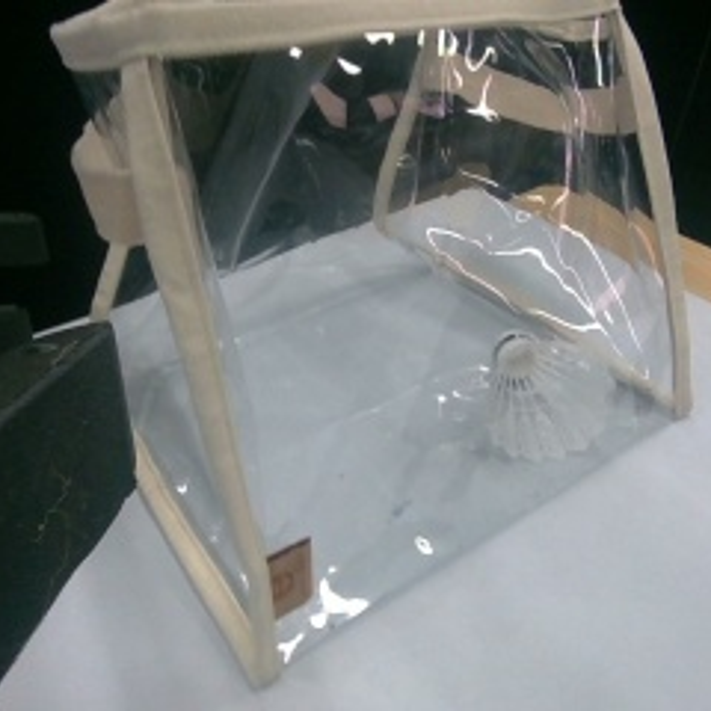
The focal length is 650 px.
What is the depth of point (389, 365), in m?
0.38
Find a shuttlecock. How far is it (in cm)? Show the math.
Location: (549, 392)
Opposite edges: (490, 388), (605, 416)
Span in pixels = sqrt((605 - 490)^2 + (416 - 388)^2) = 118 px
Physical span ≈ 6.2 cm
Depth = focal length * physical span / span in pixels = 650 * 6.2 / 118 = 34.2 cm
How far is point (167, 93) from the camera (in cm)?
14.5
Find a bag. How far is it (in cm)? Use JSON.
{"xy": [374, 167], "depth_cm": 39.5}
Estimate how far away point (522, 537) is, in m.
0.28
